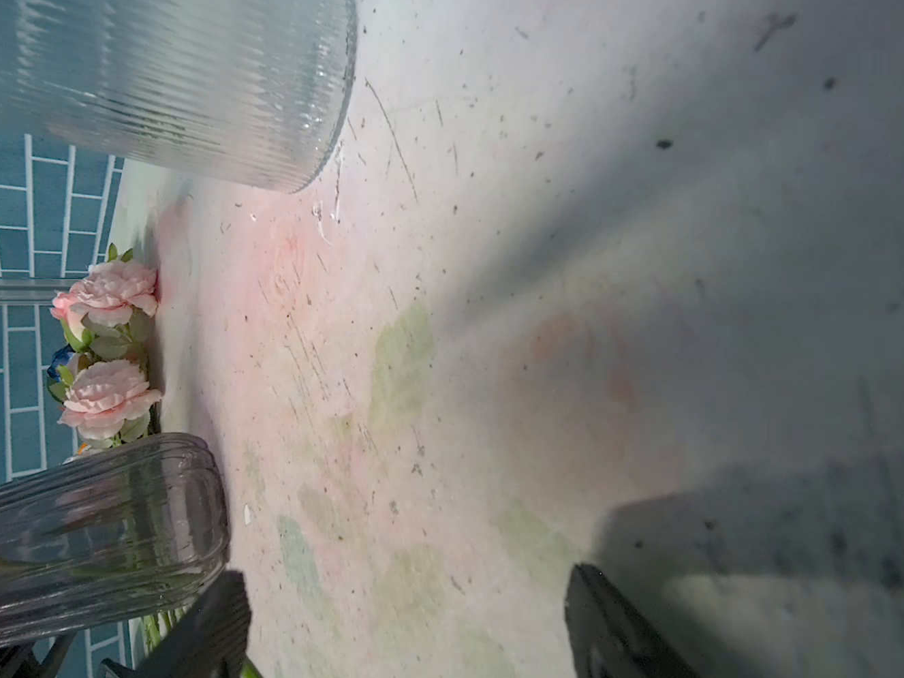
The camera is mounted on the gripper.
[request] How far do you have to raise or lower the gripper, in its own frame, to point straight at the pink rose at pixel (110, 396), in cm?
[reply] 14.2 down
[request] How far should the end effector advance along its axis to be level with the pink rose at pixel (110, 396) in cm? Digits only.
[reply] 26.3
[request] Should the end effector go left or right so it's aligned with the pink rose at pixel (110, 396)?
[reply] left
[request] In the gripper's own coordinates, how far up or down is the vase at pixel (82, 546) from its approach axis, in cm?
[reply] 13.6 down
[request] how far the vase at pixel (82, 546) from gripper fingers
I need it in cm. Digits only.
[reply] 25.4
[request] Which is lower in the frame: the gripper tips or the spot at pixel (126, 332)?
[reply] the gripper tips
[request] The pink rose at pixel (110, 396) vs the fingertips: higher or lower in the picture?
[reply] higher
